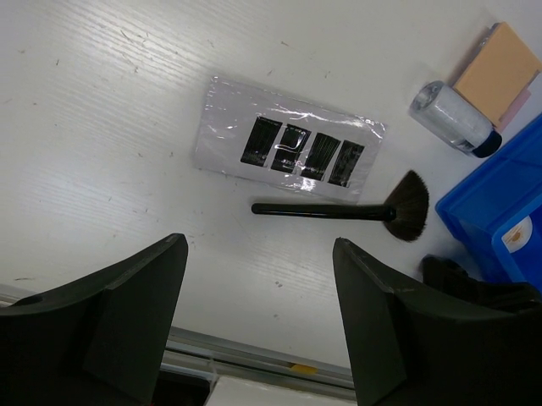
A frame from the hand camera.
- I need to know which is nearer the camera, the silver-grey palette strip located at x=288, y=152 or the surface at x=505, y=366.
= surface at x=505, y=366
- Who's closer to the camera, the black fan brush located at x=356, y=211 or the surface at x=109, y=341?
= surface at x=109, y=341
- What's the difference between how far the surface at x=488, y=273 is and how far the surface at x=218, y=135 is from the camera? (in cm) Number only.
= 7.0
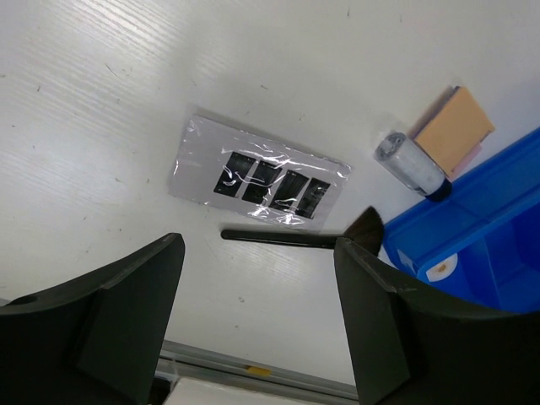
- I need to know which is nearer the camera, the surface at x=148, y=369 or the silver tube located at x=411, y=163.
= surface at x=148, y=369
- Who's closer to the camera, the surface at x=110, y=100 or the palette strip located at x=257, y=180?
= surface at x=110, y=100
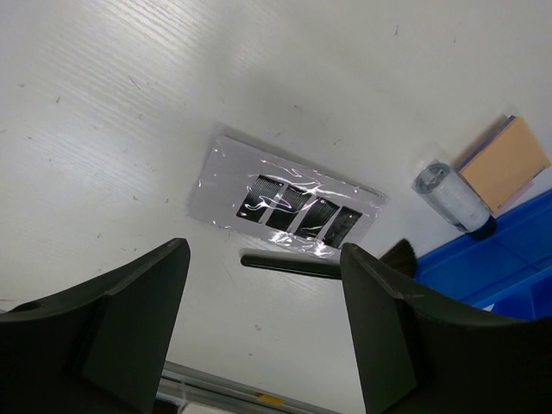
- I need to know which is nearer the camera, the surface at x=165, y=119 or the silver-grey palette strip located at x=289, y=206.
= surface at x=165, y=119
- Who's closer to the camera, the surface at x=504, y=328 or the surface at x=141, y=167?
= surface at x=504, y=328
